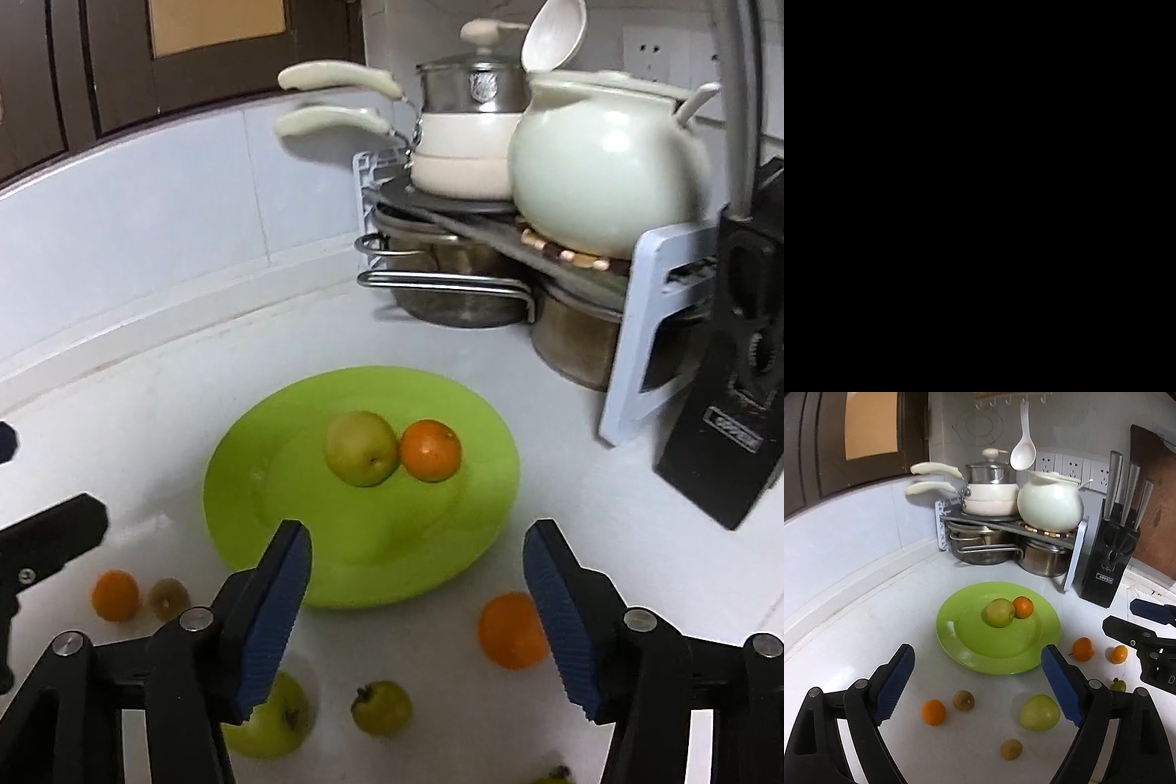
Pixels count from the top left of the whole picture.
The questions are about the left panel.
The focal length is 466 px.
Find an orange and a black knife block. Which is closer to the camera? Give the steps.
Orange: at (429, 449), depth ≈ 29.7 cm
Black knife block: at (765, 367), depth ≈ 21.1 cm
Compare the depths: 21.1 < 29.7
Closer: black knife block
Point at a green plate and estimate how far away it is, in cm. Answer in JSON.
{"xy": [274, 472], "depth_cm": 32.9}
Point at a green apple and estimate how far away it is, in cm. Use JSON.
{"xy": [360, 449], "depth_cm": 29.4}
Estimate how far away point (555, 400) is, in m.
0.388
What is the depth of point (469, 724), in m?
0.191
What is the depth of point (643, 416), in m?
0.324
